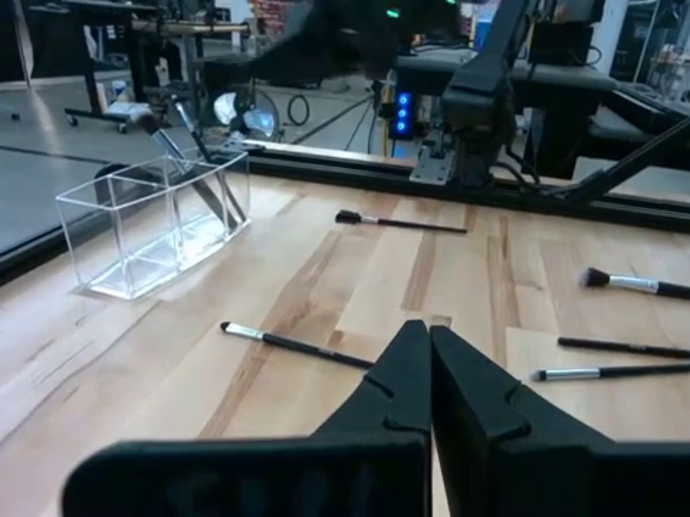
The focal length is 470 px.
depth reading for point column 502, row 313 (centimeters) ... 38.3
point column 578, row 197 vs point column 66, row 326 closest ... point column 66, row 326
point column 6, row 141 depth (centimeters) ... 364.9
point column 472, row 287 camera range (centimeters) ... 41.8
